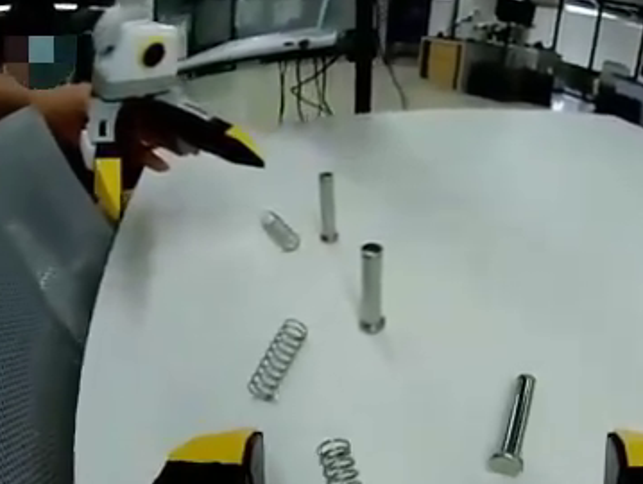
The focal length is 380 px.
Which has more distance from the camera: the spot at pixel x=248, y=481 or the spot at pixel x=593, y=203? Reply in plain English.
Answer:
The spot at pixel x=593, y=203 sits farther back.
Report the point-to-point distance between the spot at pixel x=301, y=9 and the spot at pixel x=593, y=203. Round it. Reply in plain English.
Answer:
The distance is about 526 cm.
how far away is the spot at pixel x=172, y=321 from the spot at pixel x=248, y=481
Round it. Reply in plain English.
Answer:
That's roughly 20 cm.
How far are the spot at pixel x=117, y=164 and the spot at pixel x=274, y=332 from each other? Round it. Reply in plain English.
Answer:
approx 16 cm
